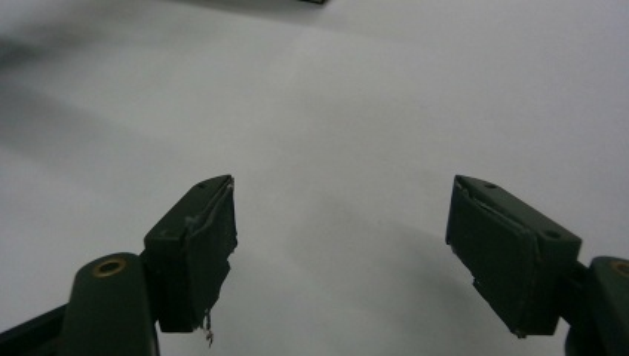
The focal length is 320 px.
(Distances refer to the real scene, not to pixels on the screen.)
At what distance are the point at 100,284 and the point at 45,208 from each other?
127mm

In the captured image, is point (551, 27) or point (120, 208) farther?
point (551, 27)

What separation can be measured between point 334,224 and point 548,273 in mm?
77

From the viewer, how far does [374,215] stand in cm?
13.0

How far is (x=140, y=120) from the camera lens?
0.17 metres

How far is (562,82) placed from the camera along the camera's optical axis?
0.492 ft

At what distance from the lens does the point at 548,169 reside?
12.9 cm

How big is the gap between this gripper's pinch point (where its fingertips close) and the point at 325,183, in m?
0.03

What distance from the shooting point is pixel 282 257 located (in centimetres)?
12.6

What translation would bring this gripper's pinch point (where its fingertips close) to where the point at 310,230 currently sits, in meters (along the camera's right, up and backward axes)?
(-0.010, -0.015, -0.018)

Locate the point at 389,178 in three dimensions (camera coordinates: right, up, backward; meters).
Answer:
(0.032, 0.000, -0.137)

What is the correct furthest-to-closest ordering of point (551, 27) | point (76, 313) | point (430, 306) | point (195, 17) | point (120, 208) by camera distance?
point (195, 17), point (551, 27), point (120, 208), point (430, 306), point (76, 313)

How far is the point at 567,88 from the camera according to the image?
14.8 cm

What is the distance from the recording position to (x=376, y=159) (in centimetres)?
14.3

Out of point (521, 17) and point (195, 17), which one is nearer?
point (521, 17)

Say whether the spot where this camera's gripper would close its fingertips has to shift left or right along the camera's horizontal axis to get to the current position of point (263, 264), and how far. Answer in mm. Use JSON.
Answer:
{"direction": "left", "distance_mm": 29}

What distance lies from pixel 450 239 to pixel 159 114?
15.7 cm

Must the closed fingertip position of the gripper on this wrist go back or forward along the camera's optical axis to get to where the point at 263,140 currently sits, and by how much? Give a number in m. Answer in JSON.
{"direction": "forward", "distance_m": 0.044}

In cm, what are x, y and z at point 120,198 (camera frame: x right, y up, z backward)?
(-9.0, -1.0, -15.0)

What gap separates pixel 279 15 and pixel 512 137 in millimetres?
154

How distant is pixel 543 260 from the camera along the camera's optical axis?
6.2cm

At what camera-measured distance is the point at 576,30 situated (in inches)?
6.50

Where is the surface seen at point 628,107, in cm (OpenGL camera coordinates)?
(13.5, 3.0, -13.8)

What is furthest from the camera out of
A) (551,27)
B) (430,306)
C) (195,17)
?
(195,17)

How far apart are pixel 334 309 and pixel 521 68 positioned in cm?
14.5

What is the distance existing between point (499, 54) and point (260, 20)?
141mm
